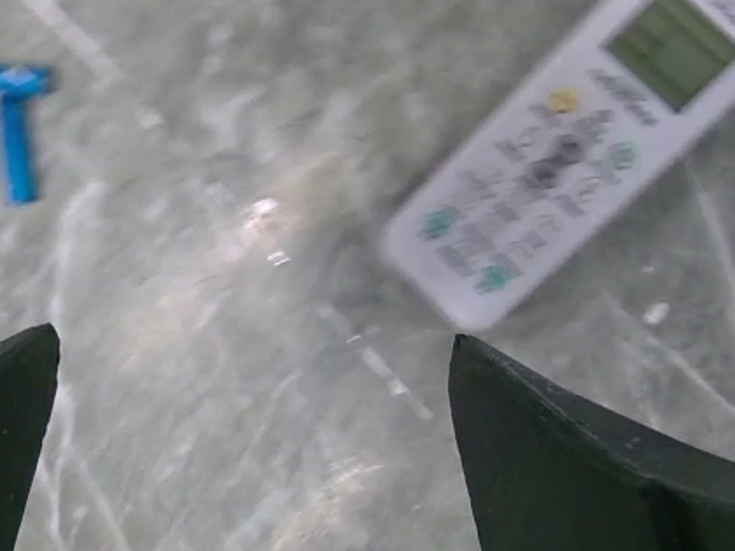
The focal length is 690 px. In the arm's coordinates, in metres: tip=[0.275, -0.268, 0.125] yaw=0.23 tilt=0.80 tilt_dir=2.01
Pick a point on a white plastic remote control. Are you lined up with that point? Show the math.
White plastic remote control: pixel (688, 34)
Where the gripper would land, going straight down: (329, 285)
Gap right in the image ≈ 0.110 m
Gap up in the image ≈ 0.082 m
Image right, in the arm's axes = (cos(yaw), sin(yaw)) = (cos(0.23), sin(0.23)) = (0.974, 0.228)
Image up, in the arm's axes = (-sin(yaw), cos(yaw)) = (-0.228, 0.974)
Move = gap right × image right + gap up × image up = 0.110 × (0.974, 0.228) + 0.082 × (-0.228, 0.974) = (0.088, 0.105) m
Goal = tip + move = (0.275, -0.268) + (0.088, 0.105) = (0.363, -0.163) m
Length of the move = √(0.088² + 0.105²) = 0.137 m
Lined up (within 0.02 m)? 0.137 ≥ 0.02, so no
